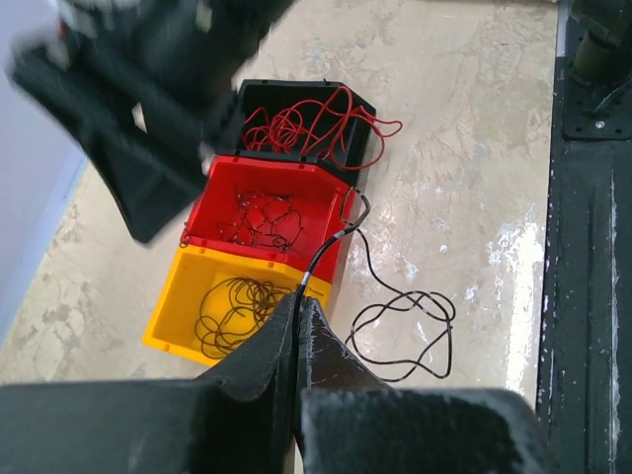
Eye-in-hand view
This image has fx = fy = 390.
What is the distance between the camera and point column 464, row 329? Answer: 41.6 cm
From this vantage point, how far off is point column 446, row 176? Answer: 48.4 cm
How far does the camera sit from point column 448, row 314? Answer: 42.5 cm
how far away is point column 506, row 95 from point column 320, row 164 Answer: 27.2 cm
